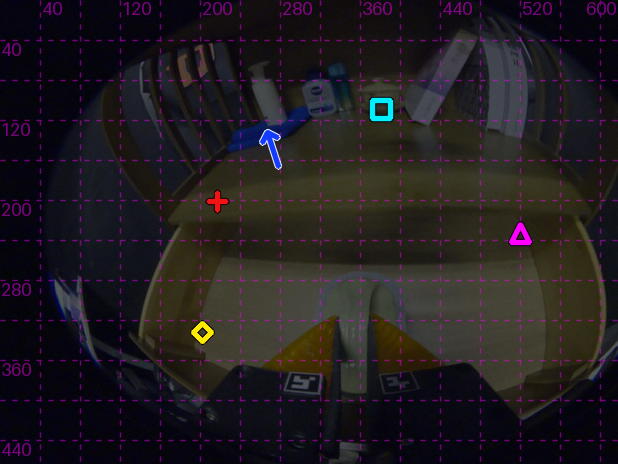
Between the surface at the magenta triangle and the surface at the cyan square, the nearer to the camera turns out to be the surface at the magenta triangle.
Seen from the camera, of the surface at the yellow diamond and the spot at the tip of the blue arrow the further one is the spot at the tip of the blue arrow.
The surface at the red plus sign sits 0.237 meters from the camera.
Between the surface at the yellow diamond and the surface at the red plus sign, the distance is 0.229 meters.
